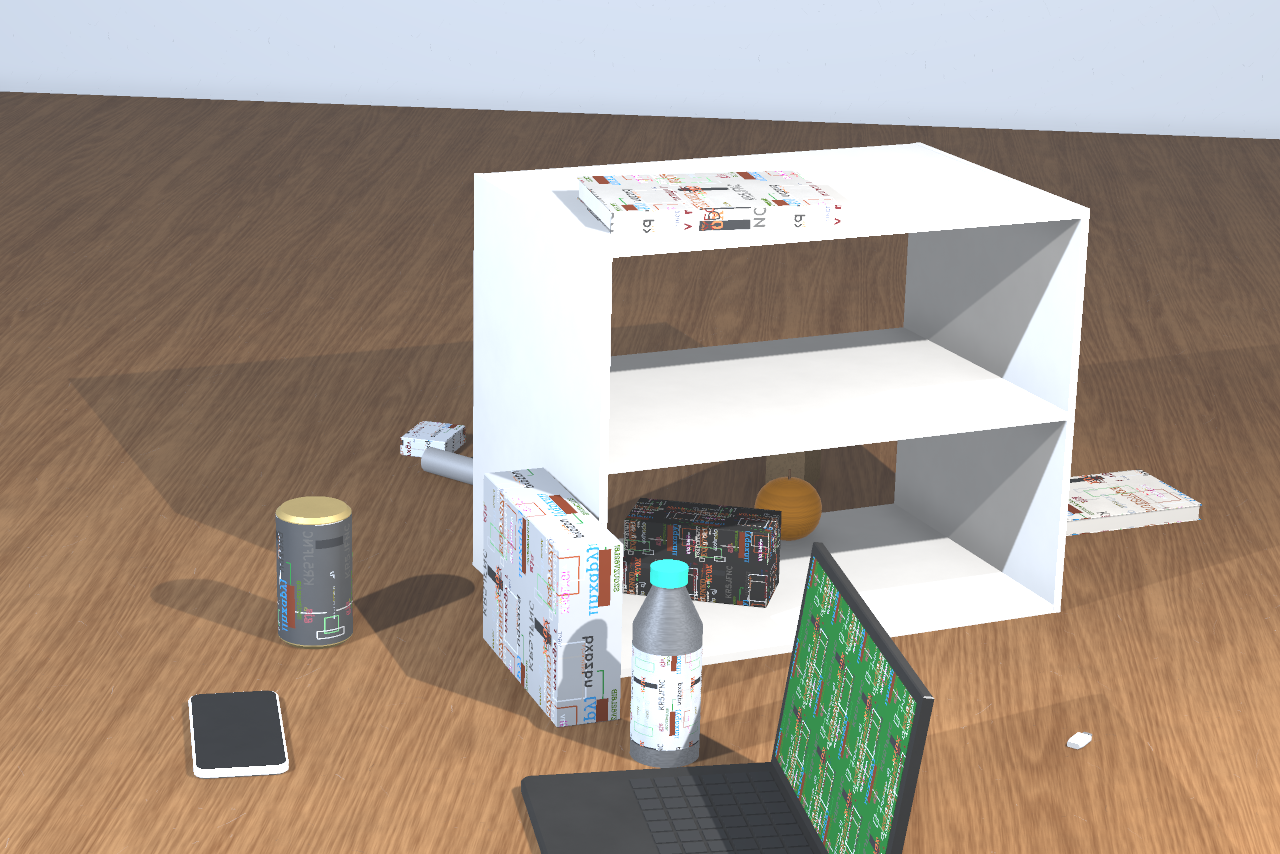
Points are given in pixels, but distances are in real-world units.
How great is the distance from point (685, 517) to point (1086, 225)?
0.449 meters

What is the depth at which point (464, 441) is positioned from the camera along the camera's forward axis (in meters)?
2.923

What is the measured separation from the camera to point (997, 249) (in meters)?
2.505

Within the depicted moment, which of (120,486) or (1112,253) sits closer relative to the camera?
(120,486)

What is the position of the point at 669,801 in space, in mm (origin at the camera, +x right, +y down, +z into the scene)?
(23, 286, 2050)

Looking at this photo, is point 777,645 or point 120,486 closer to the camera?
point 777,645

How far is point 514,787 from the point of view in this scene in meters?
2.098

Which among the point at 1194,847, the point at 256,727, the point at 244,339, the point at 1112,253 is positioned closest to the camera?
the point at 1194,847

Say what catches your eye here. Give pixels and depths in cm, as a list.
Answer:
- phone (237, 735): 216.0 cm
- can (314, 572): 233.2 cm

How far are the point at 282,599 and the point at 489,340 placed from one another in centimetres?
30.9

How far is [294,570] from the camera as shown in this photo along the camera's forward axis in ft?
7.660

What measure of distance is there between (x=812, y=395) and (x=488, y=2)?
2.394 m

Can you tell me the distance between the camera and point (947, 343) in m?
2.609

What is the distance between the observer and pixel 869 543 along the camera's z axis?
2626 mm

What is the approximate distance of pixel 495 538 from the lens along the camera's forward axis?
232.7 centimetres

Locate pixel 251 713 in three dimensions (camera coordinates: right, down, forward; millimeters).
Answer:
(-318, 235, 2202)

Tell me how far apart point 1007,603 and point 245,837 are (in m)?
0.804

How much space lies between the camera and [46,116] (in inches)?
181.53
